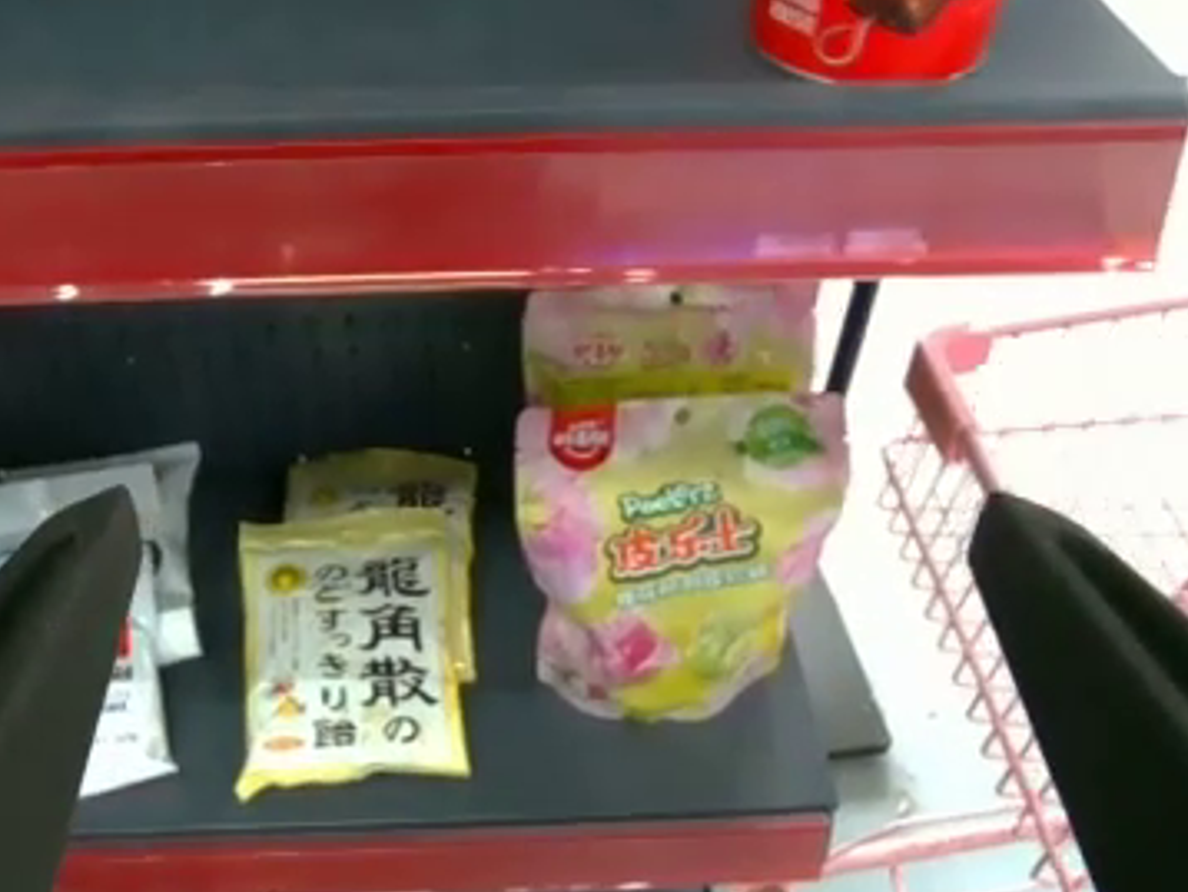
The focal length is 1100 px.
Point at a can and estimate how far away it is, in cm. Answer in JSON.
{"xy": [851, 21], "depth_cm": 28.1}
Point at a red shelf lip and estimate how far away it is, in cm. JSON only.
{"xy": [306, 217], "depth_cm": 29.4}
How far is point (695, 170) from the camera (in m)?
0.292
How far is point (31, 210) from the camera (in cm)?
29.2
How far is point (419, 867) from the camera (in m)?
0.619
